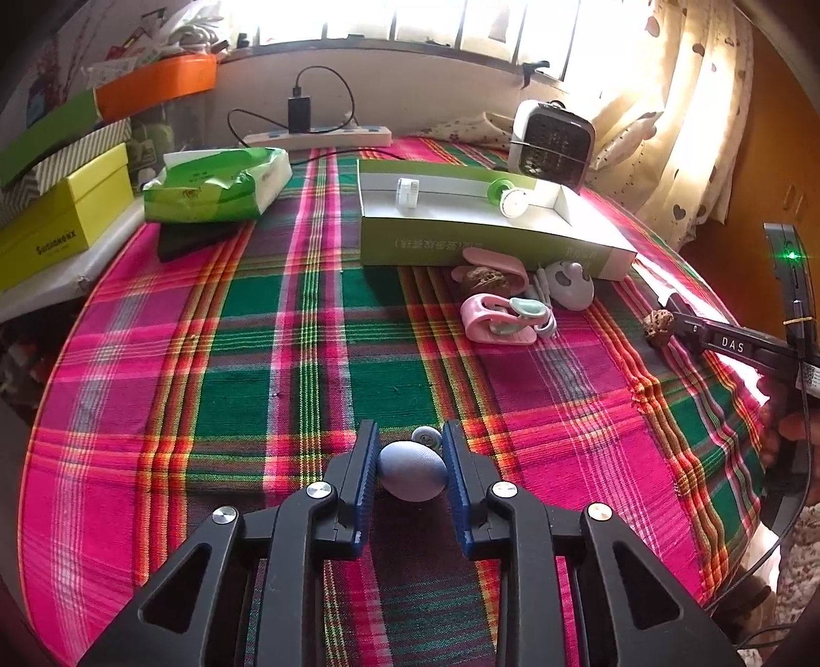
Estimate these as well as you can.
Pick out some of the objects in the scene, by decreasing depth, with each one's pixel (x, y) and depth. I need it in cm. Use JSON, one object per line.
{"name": "white power strip", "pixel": [356, 136], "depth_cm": 42.1}
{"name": "small black heater", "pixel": [550, 142], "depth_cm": 33.2}
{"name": "green cardboard box", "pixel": [453, 212], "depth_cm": 27.7}
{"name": "small white round object", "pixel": [514, 202], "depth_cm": 27.6}
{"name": "white plastic cap", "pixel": [407, 191], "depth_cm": 25.2}
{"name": "white computer mouse", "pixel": [570, 285], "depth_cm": 19.8}
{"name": "pink plastic clip", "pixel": [517, 276], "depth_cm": 19.2}
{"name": "green tissue pack", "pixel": [230, 184], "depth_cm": 18.8}
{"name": "pink plastic clip", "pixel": [480, 313], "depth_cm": 15.7}
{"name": "small white round object", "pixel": [429, 436], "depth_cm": 12.8}
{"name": "small white round object", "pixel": [410, 471], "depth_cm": 10.0}

